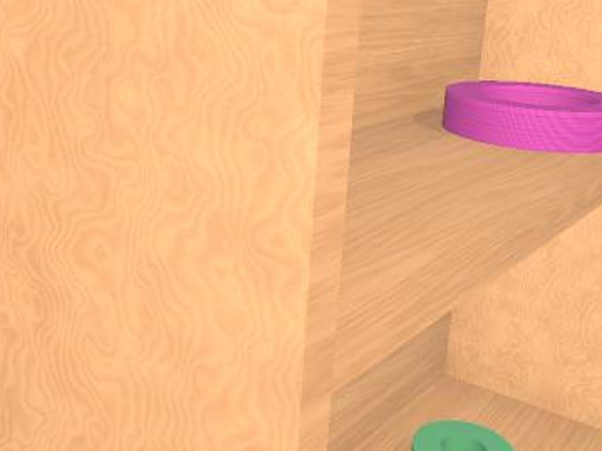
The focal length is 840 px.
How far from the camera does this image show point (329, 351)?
0.233m

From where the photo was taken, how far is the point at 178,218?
0.237m

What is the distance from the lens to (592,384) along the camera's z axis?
2.182ft

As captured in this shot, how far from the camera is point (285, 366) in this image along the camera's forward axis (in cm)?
22.6

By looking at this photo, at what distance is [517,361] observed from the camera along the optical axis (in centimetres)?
69.7

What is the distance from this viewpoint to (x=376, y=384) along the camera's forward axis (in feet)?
2.065

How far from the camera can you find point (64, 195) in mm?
264

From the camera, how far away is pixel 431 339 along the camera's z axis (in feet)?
2.293

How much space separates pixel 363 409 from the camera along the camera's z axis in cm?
62.0
